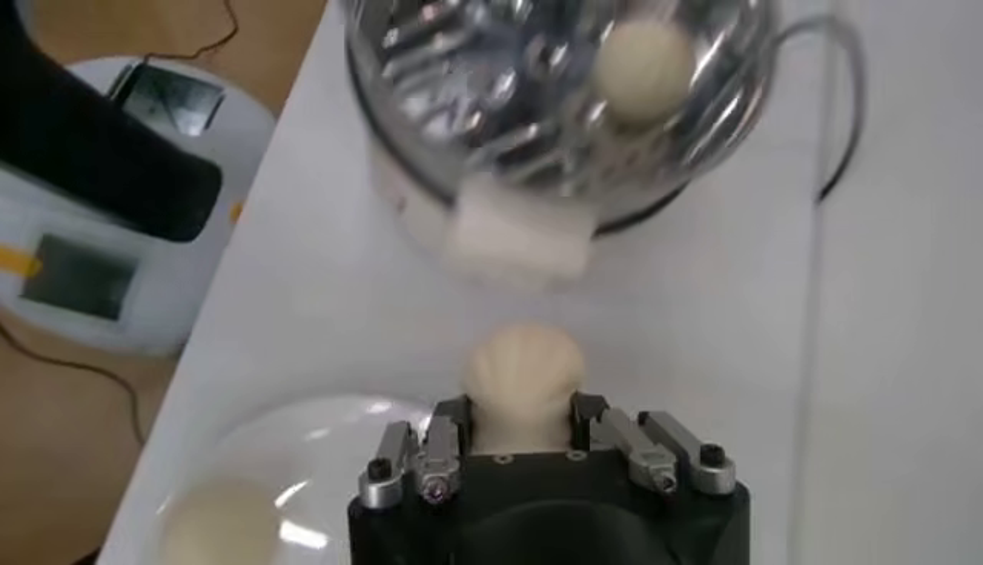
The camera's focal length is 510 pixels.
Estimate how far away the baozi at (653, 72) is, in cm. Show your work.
True size ≈ 7.3 cm
Edges: (593, 72), (695, 72)
Size in the image = 695 - 593 = 102 px
Depth = focal length × true size / size in the image = 510 × 7.3 / 102 = 36.5 cm
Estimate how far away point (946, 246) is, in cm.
61.5
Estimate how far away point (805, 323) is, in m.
0.566
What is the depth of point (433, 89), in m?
0.368
